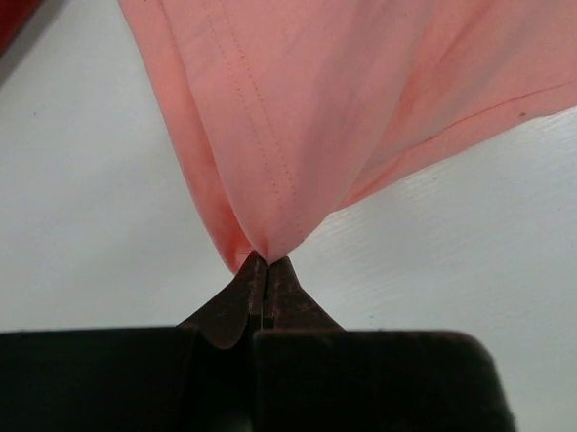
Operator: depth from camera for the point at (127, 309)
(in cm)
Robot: The point at (127, 309) sits about 25 centimeters away.
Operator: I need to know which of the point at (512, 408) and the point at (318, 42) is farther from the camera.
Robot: The point at (512, 408) is deeper.
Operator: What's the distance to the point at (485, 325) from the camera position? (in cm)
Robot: The camera is 21 centimeters from the point at (485, 325).
